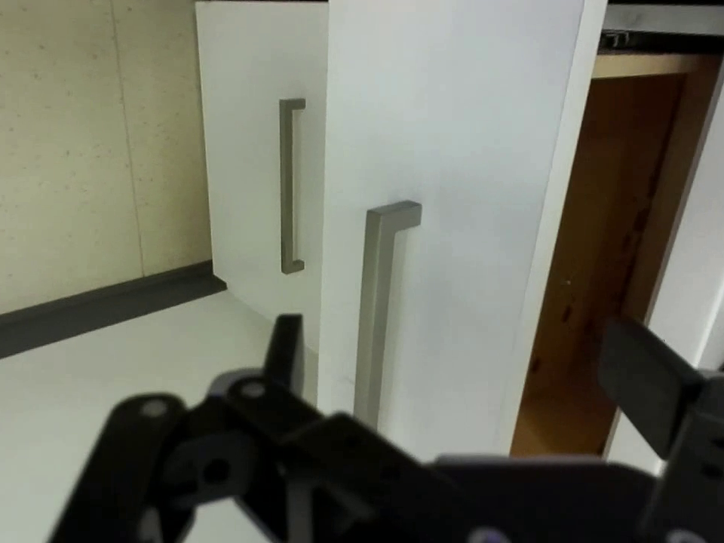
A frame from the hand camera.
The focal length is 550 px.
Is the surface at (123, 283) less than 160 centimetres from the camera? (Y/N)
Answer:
Y
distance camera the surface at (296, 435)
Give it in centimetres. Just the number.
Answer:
9.4
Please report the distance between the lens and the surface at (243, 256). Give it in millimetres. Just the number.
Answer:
934
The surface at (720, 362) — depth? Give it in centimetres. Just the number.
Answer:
48.0
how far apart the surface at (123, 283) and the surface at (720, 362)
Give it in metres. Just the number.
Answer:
0.860
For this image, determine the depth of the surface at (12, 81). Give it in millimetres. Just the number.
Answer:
732
